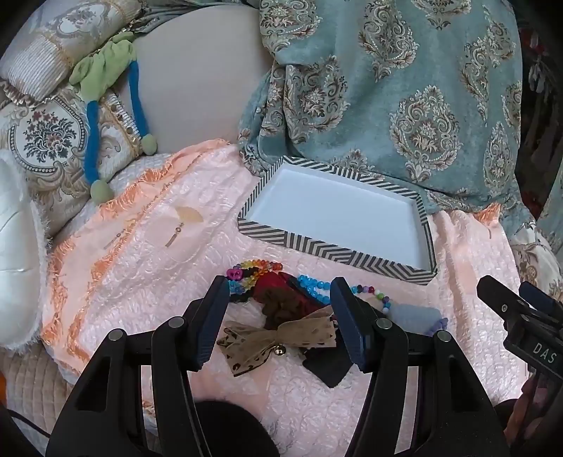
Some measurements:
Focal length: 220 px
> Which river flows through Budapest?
The Danube
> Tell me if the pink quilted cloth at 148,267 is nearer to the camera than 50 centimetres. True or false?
true
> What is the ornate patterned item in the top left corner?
Cushion
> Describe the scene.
A pale pink cloth is spread over a soft surface, with an empty striped-rim tray and a jumble of small fabric items and colourful beads on it. Patterned cushions sit to the left and a teal drape with ornate motifs hangs behind. Black gripper fingers reach in from the bottom.
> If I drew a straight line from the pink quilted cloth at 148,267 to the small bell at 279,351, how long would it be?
roughly 22.6 centimetres
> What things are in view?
There is a white tray with a striped rim, a pile of small fabric items and beads, a pink cloth, a patterned teal drape, cushions and black gripper parts.
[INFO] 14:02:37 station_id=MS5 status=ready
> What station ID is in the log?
The station ID in the log is MS5.
